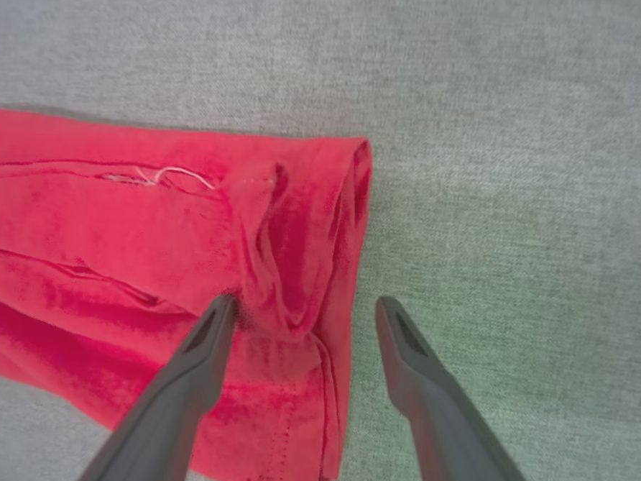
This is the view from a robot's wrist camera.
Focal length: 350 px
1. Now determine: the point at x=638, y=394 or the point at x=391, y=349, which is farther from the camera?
The point at x=638, y=394.
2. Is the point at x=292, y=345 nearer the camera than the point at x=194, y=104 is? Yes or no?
Yes.
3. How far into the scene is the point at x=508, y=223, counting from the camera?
11.9 cm.
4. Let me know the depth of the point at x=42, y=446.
15.9 cm.
